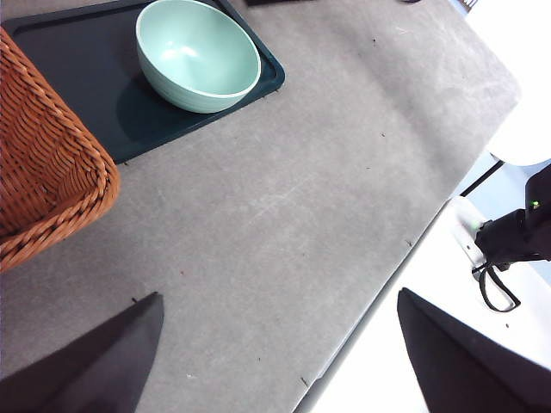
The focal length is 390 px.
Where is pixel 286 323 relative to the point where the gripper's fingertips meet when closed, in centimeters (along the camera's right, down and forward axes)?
(0.3, 7.7, 23.4)

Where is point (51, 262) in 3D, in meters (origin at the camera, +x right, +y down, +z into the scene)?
(-0.171, 0.041, 0.291)

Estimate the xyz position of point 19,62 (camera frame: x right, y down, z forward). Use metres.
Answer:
(-0.187, -0.103, 0.278)

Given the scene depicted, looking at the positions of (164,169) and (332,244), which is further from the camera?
(332,244)

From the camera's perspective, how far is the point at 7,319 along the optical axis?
264 millimetres

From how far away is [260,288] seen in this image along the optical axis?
360mm

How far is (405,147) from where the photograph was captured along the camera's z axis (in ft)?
1.83

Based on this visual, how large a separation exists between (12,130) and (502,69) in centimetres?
90.2

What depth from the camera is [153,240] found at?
0.33 metres

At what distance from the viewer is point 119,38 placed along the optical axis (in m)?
0.41

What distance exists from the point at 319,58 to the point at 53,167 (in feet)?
1.28

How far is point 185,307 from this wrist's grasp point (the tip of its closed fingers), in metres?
0.22

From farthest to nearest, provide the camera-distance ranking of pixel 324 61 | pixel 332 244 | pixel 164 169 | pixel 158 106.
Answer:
pixel 324 61
pixel 332 244
pixel 158 106
pixel 164 169

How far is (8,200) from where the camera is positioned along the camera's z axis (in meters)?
0.29

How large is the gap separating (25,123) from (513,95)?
862 millimetres

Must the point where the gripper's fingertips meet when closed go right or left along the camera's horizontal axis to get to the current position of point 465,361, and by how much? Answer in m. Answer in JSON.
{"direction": "right", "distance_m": 0.038}

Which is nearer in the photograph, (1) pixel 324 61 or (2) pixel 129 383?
(2) pixel 129 383

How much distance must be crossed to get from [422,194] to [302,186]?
0.19 m

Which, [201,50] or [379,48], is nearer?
[201,50]

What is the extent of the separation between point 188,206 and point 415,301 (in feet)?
0.93

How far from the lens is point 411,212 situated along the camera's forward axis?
19.84 inches

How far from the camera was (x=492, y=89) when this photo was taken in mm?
774

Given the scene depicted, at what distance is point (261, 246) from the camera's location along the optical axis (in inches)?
14.93

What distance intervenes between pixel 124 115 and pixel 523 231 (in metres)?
0.47

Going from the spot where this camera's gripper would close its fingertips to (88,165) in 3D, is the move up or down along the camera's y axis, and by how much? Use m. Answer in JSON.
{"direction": "up", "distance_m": 0.059}

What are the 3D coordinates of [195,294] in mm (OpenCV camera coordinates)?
(-73, 74, 330)

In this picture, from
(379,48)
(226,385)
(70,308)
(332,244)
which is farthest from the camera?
(379,48)
